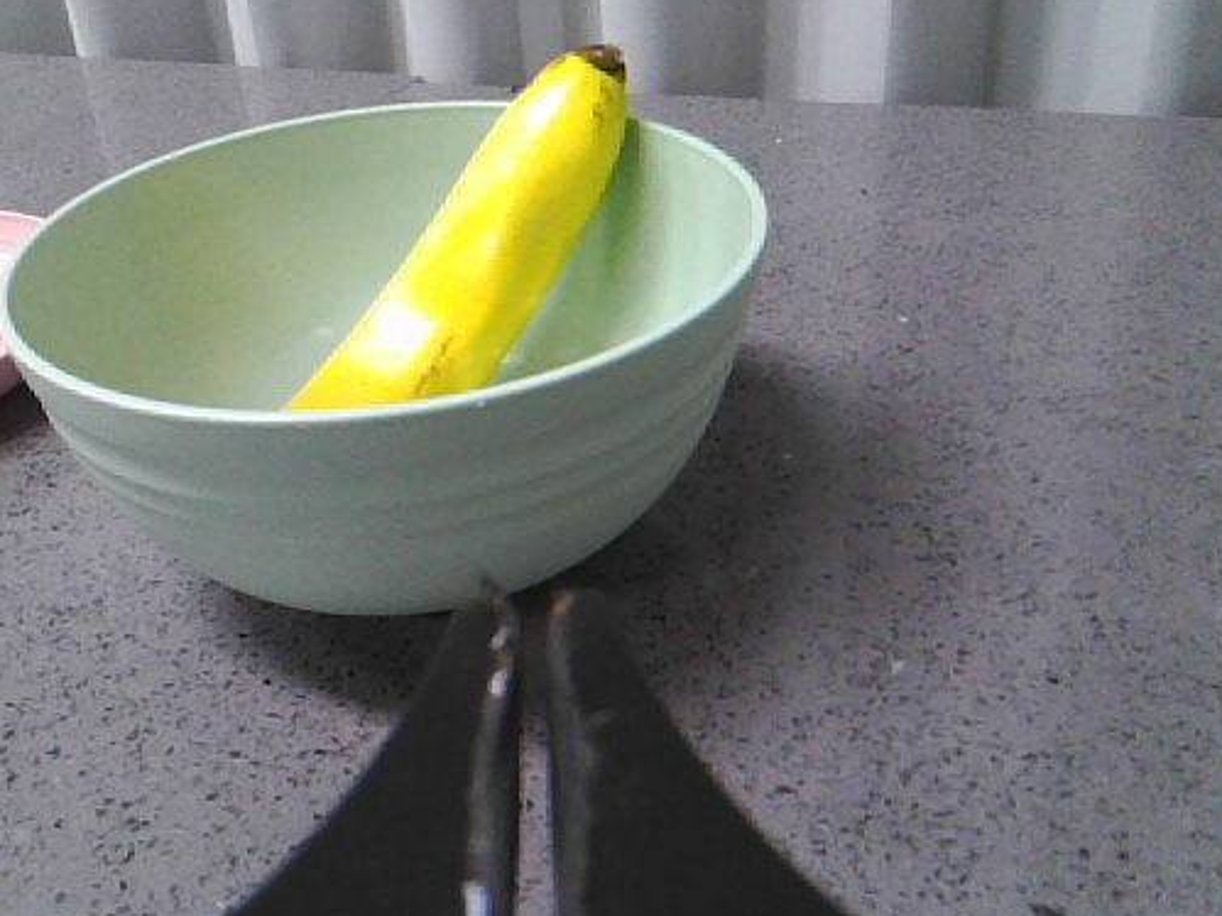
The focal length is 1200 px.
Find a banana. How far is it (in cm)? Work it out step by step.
Location: (476, 275)
Edges: (435, 215), (543, 295)
Apparent span = √((543 − 435)² + (295 − 215)²) = 134 px
Actual span ≈ 4.0 cm
Distance from the camera = focal length × actual span / apparent span = 1200 × 4.0 / 134 = 35.8 cm
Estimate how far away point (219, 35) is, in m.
0.868
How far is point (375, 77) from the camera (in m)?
0.786
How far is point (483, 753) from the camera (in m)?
0.084
